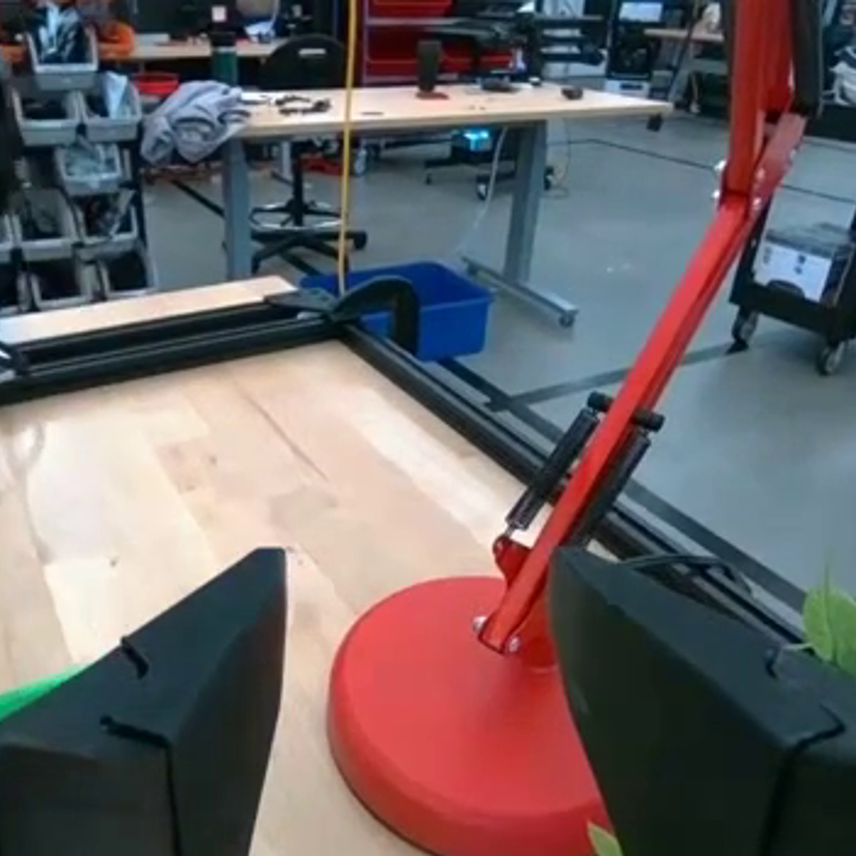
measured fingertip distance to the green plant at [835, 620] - 14.4 centimeters.
